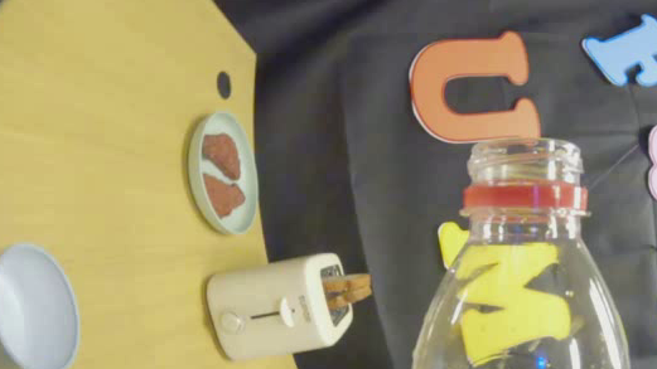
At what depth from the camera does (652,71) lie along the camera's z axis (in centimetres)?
84.7

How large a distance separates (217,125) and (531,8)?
0.789m

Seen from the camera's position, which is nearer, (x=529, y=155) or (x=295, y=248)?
(x=529, y=155)

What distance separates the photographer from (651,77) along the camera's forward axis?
846 mm

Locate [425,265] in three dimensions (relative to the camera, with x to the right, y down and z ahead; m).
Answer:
(0.198, 0.191, 0.822)

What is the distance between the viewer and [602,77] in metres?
0.860

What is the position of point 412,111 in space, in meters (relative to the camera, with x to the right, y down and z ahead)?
(0.171, -0.181, 0.875)

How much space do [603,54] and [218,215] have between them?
983 millimetres

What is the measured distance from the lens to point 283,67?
3.000 feet

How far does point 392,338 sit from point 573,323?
80.4 centimetres

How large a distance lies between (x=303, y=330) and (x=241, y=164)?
15.09 inches

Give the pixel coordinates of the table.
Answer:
(80, 42)

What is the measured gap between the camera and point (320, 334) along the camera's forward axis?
49.1cm

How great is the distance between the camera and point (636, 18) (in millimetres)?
876

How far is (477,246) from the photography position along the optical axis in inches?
3.56

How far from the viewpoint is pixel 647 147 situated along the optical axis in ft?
2.699

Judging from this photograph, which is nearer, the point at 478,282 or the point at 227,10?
the point at 478,282

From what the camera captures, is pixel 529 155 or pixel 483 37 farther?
pixel 483 37
